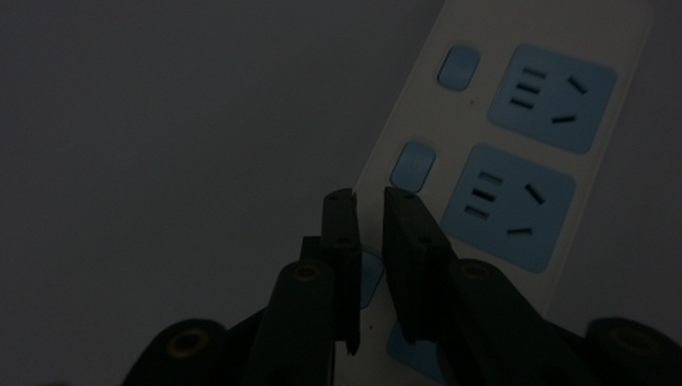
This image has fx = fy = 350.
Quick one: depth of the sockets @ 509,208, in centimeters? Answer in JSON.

{"answer_cm": 11.4}

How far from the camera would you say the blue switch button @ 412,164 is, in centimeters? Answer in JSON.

{"answer_cm": 12.3}

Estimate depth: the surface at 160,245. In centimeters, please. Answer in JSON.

{"answer_cm": 16.3}

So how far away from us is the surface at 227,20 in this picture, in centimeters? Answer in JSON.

{"answer_cm": 19.1}

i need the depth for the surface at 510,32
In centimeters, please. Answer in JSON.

{"answer_cm": 12.9}

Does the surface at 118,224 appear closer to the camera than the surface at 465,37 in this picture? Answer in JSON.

{"answer": false}

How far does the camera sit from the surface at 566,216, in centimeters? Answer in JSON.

{"answer_cm": 11.0}

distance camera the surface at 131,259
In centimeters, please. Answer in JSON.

{"answer_cm": 16.4}

